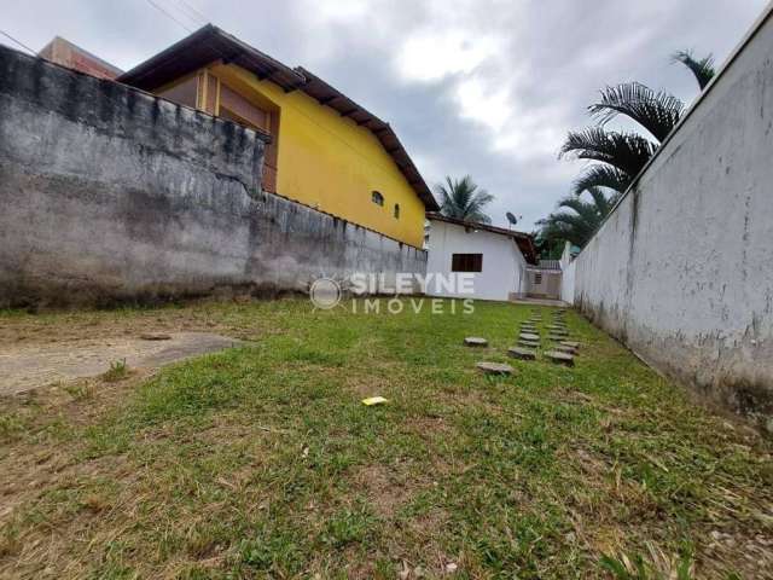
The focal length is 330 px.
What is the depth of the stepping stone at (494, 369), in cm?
274.0
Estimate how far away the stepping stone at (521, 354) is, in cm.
337.1
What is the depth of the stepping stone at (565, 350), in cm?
372.7
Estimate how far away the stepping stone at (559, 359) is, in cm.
322.4
